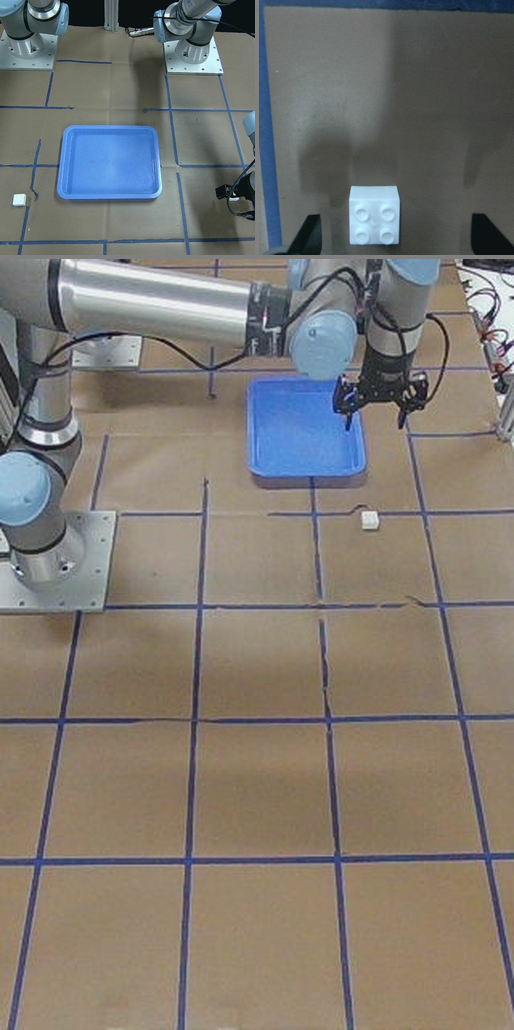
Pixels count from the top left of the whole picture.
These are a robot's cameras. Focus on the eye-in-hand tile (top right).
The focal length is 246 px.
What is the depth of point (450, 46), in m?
0.163
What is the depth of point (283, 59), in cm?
16.3
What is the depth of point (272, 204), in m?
0.182
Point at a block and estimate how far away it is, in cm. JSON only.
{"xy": [374, 222], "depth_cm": 16.3}
